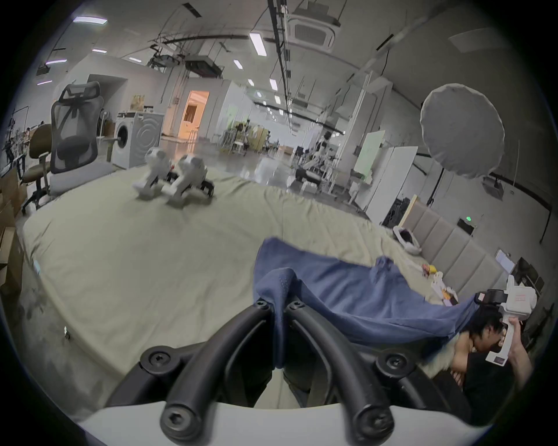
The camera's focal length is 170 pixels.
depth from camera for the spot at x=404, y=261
Approximately 73.3 centimeters

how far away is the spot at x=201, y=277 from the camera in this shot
Approximately 30.5 centimeters

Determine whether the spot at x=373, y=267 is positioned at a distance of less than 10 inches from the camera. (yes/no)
No

